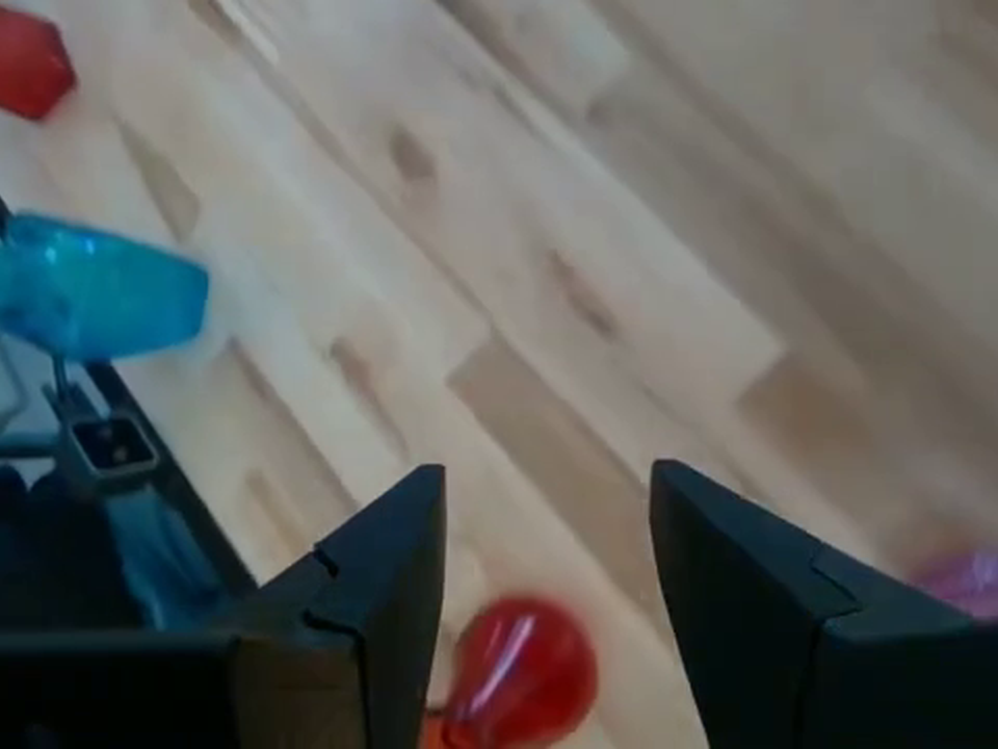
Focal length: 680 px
[request] Keeping the teal vase at column 80, row 290 where it is, which way must the red vase at column 527, row 668 be moved to reach it, right or left?
[reply] Left
[request] In this image, which way should the gripper move vertically to get farther from the red vase at column 527, row 668? Answer up or down.
[reply] Up
[request] On the screen, which way vertically is the red vase at column 527, row 668 from the teal vase at column 80, row 290? Up or down?
[reply] Down
